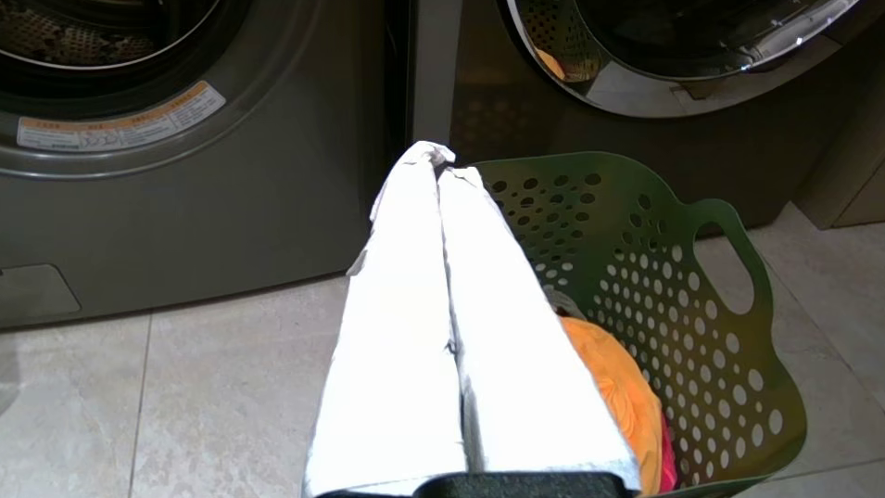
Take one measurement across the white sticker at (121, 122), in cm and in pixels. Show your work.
True size ≈ 23.3 cm
Opposite edges: (18, 144), (224, 102)
Size in the image = sqrt((224 - 18)^2 + (144 - 102)^2) = 210 px
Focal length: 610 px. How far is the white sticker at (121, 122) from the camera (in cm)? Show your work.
Depth = focal length * true size / size in the image = 610 * 23.3 / 210 = 67.7 cm
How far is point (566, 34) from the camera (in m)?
0.671
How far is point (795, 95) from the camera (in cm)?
79.0
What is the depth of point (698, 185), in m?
0.890
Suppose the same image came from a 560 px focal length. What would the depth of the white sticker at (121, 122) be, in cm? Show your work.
Depth = focal length * true size / size in the image = 560 * 23.3 / 210 = 62.1 cm
